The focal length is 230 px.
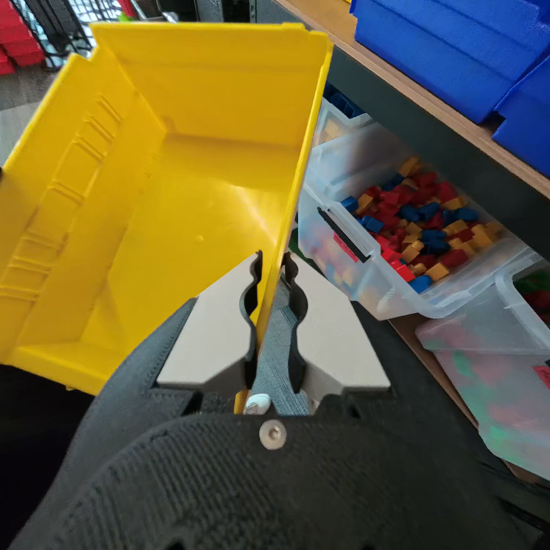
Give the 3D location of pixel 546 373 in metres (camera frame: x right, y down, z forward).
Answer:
(0.431, 0.156, 0.366)

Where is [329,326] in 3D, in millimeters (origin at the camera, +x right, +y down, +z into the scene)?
(19, 18, 82)

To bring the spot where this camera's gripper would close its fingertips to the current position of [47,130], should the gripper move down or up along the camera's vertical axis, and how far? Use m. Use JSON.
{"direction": "up", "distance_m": 0.099}

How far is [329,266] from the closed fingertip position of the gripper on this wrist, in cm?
50.5

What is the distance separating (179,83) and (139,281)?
0.198 metres

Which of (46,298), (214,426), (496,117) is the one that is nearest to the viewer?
(214,426)

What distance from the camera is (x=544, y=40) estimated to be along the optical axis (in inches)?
8.96

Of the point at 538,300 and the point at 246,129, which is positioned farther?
the point at 538,300

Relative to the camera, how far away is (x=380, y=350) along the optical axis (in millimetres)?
73

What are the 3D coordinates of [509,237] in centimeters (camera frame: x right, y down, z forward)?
(58.7, -9.5, 57.8)

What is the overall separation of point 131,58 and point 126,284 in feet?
0.691

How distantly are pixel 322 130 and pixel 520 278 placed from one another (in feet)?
2.090

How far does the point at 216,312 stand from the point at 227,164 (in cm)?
22.0

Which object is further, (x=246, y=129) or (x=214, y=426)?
(x=246, y=129)

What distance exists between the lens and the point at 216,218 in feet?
0.791

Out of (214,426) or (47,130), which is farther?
(47,130)

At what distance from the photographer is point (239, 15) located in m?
0.620

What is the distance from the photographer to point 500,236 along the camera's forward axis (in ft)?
2.011

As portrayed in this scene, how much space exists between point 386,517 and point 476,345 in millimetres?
580

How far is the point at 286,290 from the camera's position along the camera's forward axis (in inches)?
56.48

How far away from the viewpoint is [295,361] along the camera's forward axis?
73 millimetres

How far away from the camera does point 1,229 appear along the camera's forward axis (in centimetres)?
16.9

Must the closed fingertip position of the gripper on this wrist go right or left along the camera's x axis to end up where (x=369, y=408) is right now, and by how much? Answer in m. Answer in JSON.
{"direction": "right", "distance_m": 0.024}

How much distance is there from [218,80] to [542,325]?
0.523 metres

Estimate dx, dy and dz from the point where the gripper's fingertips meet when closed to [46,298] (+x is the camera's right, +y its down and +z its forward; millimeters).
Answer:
(-200, 35, 50)

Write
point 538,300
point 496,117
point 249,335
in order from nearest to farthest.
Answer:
1. point 249,335
2. point 496,117
3. point 538,300

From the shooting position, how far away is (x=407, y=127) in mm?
368
